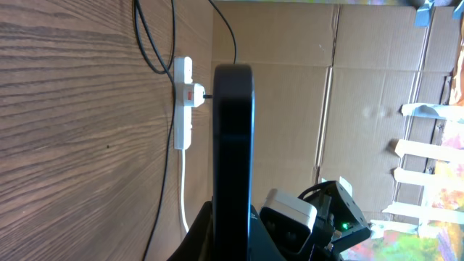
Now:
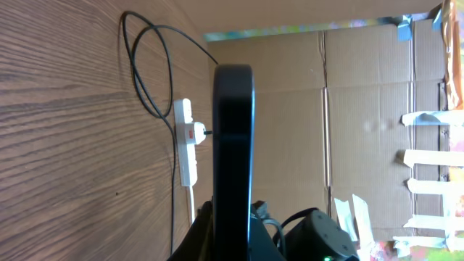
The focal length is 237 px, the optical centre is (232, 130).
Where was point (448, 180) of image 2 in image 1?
[433, 172]
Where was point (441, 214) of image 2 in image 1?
[419, 204]
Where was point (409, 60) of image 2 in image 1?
[421, 48]
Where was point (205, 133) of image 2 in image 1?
[204, 96]
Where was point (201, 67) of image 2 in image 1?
[206, 26]
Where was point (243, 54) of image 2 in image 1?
[251, 19]
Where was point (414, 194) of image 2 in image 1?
[398, 183]
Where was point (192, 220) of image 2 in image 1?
[181, 184]
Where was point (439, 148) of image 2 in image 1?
[431, 142]
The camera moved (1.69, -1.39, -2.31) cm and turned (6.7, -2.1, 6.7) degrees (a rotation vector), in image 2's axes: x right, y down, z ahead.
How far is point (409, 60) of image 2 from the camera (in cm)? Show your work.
Match in image 1: (421, 48)
Lens distortion: small
Corrected for the turn = (421, 48) rotated by (-6.7, 2.1, -6.7) degrees = (419, 55)
Disparity in x = 419 - 409 = 10 px
Pixels from centre = 419 - 232 = 187 px
Depth = (focal length × move right - pixels from centre × move ahead) / disparity = (237 × 1.69 - 187 × (-2.31)) / 10 = (400.53 - (-431.97)) / 10 = 832.5 / 10 = 83.2 cm
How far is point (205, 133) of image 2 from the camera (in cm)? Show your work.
Match in image 1: (204, 96)
Lens distortion: small
Corrected for the turn = (204, 96) rotated by (-6.7, 2.1, -6.7) degrees = (211, 127)
Disparity in x = 211 - 205 = 6 px, too small to triangulate
Estimated depth ≈ 56.8 cm
